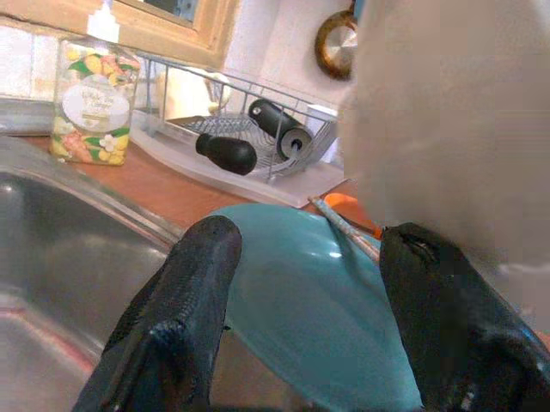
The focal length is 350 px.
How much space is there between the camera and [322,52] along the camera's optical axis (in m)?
0.803

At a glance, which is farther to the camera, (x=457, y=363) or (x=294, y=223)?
(x=294, y=223)

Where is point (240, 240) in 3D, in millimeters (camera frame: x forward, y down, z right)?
(101, 10, -11)

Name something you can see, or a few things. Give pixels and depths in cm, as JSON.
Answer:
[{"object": "teal plate", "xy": [317, 300], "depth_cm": 18.9}, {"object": "soap bottle", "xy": [86, 104], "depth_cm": 35.8}]

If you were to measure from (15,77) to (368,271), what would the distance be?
449 mm

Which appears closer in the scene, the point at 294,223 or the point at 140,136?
the point at 294,223

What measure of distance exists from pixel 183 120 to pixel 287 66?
44.2 cm

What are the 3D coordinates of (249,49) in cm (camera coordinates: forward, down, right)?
(81.6, -37.0, -6.4)

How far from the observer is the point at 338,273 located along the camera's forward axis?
0.212 metres

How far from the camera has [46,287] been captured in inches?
13.59

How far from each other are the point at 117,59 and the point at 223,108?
0.193 meters

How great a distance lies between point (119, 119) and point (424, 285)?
38.8 centimetres

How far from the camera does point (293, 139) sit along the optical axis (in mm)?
587

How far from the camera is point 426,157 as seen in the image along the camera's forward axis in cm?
8.3

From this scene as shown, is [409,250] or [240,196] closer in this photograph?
[409,250]

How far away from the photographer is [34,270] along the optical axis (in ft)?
1.121

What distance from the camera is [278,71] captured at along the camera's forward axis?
875 millimetres

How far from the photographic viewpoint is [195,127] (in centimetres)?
52.9
